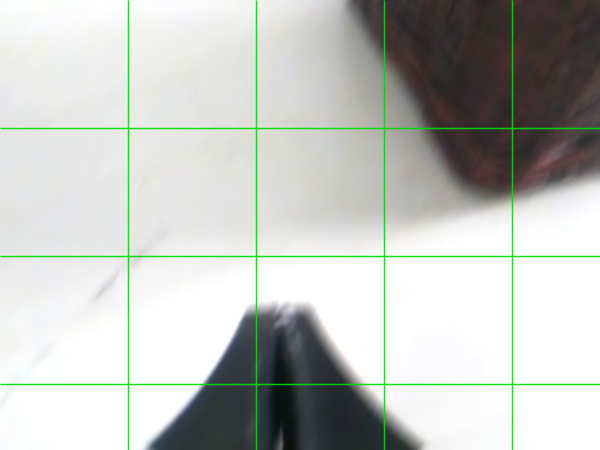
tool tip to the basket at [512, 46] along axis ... 207 mm
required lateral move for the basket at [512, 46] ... Right
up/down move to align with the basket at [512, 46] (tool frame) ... Up: 39 mm
